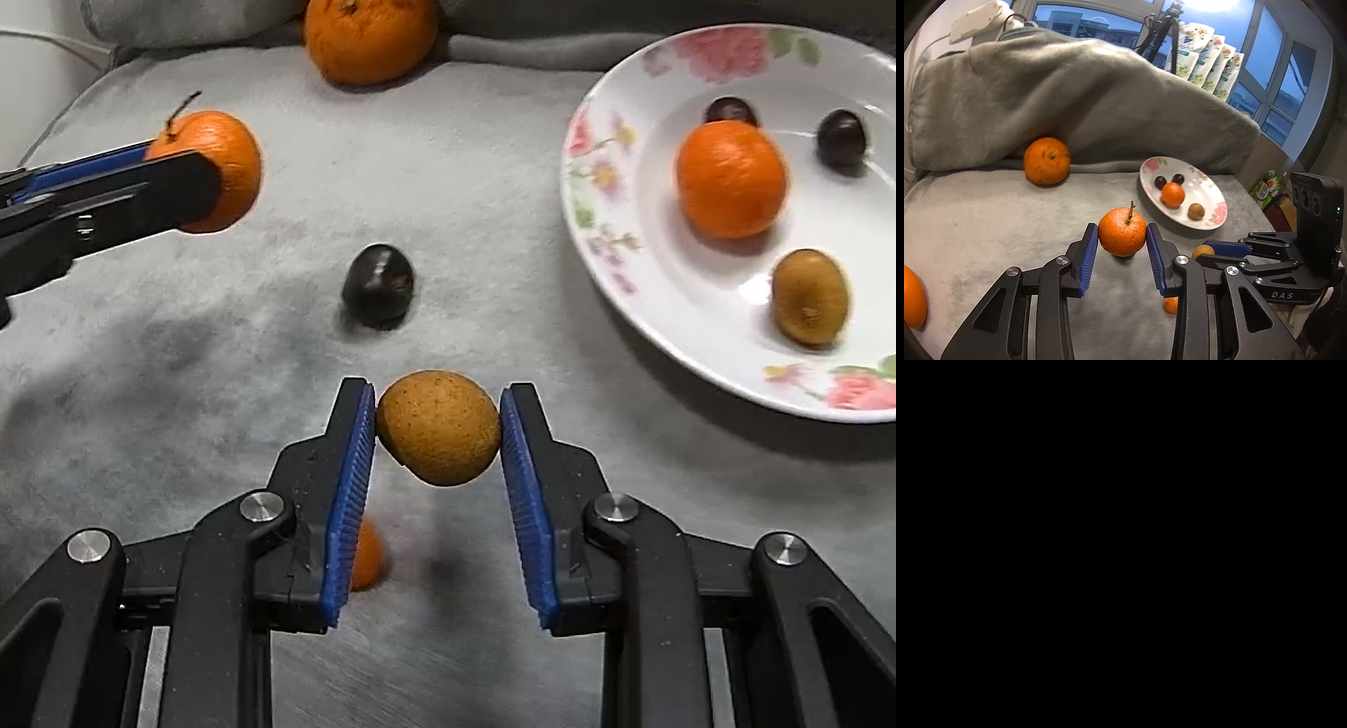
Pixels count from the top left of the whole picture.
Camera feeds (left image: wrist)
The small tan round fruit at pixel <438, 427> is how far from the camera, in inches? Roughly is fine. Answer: 5 in
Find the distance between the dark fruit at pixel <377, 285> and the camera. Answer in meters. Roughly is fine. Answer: 0.19 m
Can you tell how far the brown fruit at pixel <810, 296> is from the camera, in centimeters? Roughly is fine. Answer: 14 cm
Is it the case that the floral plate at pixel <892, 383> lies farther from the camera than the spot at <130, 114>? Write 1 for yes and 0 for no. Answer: 0
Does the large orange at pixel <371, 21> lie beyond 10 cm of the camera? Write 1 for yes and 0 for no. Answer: 1
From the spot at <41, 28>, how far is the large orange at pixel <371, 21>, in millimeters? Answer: 331 mm
